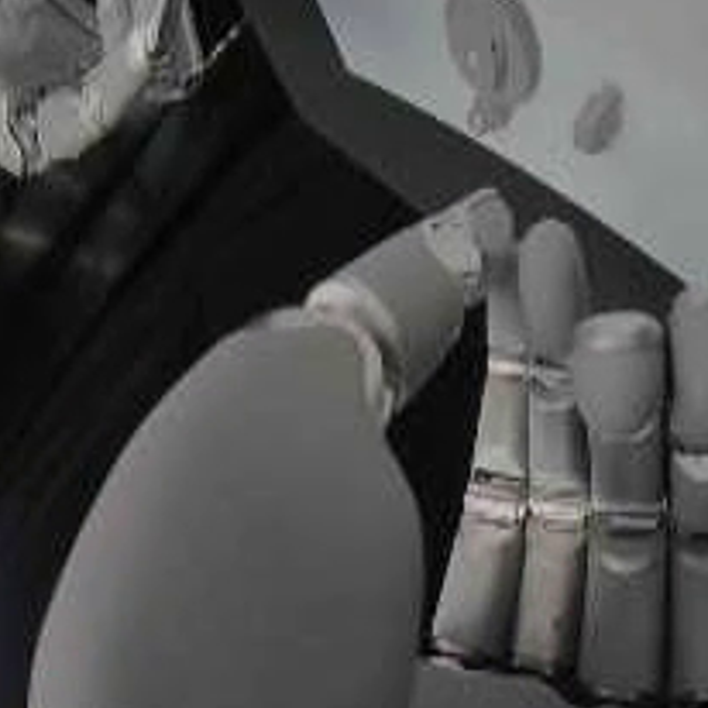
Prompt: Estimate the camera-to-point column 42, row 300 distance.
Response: 5.3 ft

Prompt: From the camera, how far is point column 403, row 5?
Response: 0.9 ft

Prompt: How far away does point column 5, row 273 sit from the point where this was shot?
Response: 4.7 ft

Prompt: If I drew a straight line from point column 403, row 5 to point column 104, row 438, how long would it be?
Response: 5.1 ft

